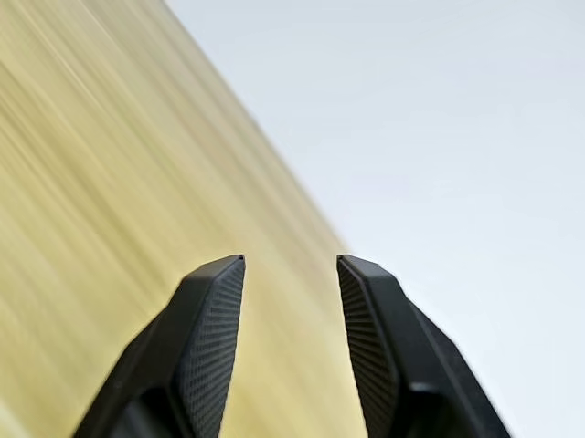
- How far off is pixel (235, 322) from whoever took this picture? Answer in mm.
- About 88mm.
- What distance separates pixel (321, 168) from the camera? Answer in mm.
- About 653mm.
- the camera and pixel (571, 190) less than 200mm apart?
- No.
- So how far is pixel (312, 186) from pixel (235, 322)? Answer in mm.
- About 607mm.
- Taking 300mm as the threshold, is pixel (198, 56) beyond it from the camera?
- Yes.
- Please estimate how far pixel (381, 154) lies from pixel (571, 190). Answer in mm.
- About 338mm.
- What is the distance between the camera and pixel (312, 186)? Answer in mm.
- About 673mm.
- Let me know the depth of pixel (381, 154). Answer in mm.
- About 595mm.
